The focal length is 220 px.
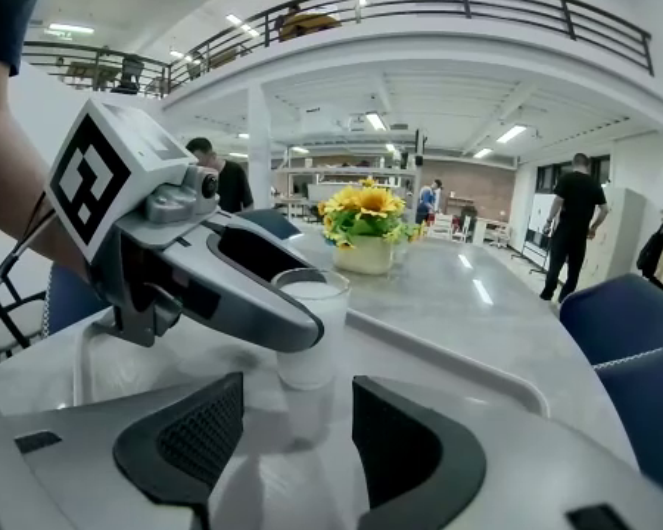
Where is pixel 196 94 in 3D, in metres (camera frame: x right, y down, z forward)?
(-2.095, -2.838, 2.709)

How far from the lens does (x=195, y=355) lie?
179mm

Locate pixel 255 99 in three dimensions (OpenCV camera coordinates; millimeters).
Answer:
(-948, -2255, 2485)

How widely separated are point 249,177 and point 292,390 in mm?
3301

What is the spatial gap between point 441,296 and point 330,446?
1.064 ft

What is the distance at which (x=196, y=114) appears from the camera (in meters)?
3.235

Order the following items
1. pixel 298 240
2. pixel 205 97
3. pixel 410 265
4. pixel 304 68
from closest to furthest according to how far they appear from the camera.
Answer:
pixel 410 265
pixel 298 240
pixel 304 68
pixel 205 97

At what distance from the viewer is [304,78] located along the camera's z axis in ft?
7.723

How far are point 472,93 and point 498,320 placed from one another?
13.027 ft

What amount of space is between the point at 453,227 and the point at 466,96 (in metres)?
2.654

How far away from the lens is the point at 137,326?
0.115 meters

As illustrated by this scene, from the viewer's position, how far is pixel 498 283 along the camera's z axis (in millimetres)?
452

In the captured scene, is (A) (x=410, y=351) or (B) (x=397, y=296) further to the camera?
(B) (x=397, y=296)

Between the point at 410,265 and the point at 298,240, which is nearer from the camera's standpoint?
the point at 410,265

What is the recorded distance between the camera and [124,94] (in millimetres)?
2354

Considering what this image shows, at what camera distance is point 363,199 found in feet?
1.384

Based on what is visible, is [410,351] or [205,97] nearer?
[410,351]

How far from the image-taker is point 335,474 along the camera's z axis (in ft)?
0.333

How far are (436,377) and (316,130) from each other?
287.8cm

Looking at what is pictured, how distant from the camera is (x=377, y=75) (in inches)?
91.27

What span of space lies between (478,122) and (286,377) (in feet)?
17.824

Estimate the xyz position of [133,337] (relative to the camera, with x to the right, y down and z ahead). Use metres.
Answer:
(-0.139, 0.053, 0.117)

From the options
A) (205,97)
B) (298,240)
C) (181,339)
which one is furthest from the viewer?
(205,97)
